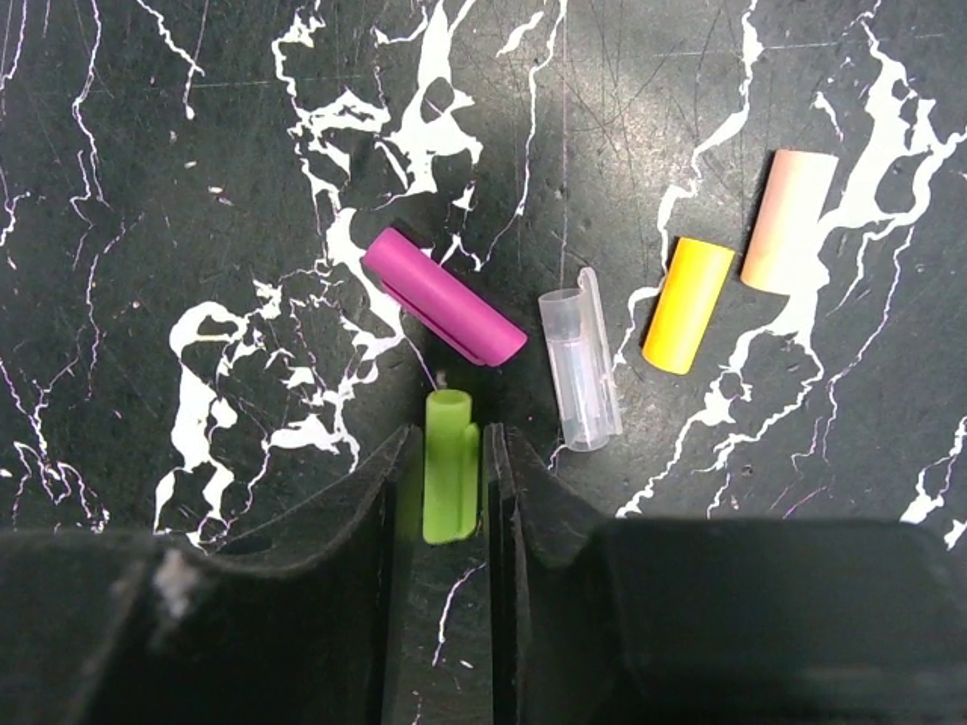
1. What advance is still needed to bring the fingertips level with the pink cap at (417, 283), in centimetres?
2.0 cm ahead.
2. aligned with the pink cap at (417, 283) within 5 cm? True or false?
true
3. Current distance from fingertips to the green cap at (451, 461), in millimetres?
Close to 7 mm.
